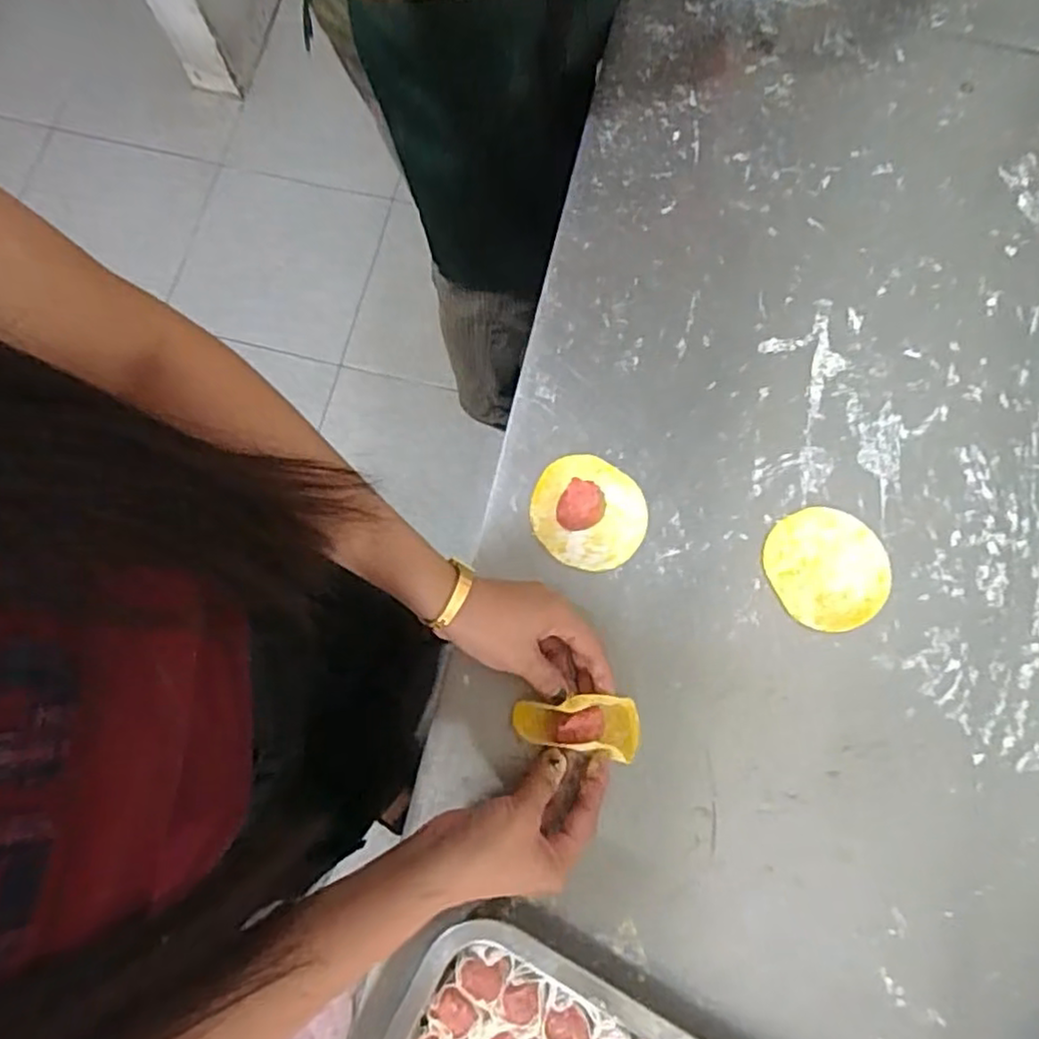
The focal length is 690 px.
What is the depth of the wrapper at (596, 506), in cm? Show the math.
Endpoints: (528, 516), (649, 516)
True size ≈ 9.0 cm
Apparent size = 649 − 528 = 121 px
Distance = focal length × true size / apparent size = 690 × 9.0 / 121 = 51.3 cm
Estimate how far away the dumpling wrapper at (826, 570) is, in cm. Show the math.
Endpoints: (762, 570), (892, 570)
True size ≈ 9.7 cm
Apparent size = 892 − 762 = 130 px
Distance = focal length × true size / apparent size = 690 × 9.7 / 130 = 51.5 cm
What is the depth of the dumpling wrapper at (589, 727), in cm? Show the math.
Endpoints: (512, 706), (640, 733)
True size ≈ 8.9 cm
Apparent size = √((640 − 512)² + (733 − 706)²) = 131 px
Distance = focal length × true size / apparent size = 690 × 8.9 / 131 = 46.9 cm
